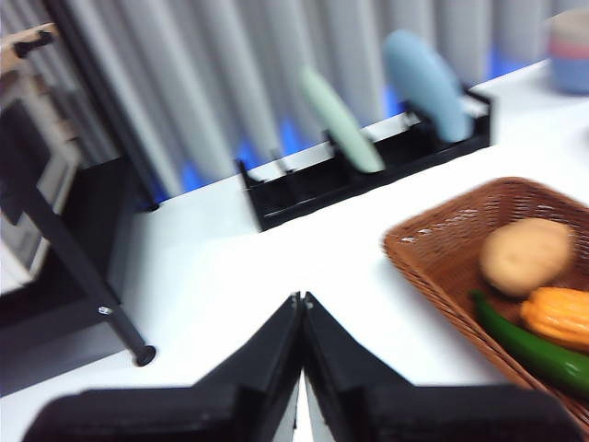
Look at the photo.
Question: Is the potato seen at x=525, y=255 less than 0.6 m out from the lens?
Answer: yes

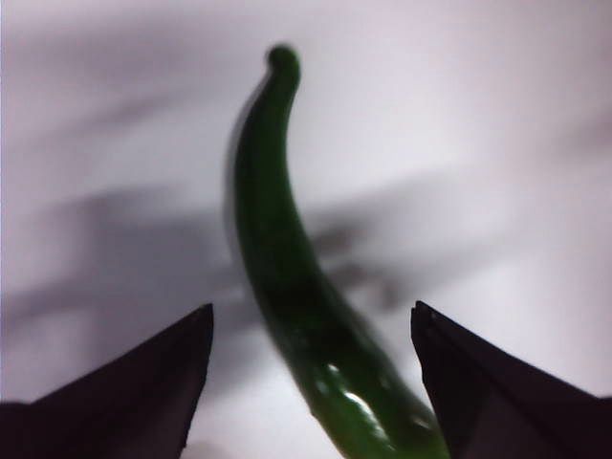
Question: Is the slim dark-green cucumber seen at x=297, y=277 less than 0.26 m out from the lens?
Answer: yes

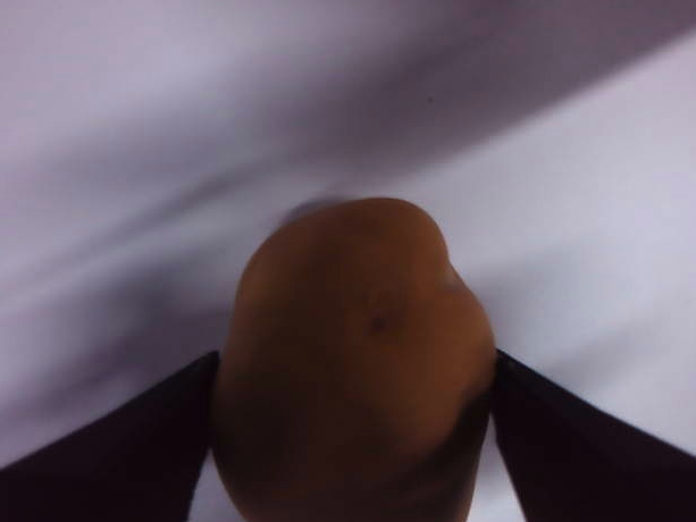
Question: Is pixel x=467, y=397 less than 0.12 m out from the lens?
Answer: yes

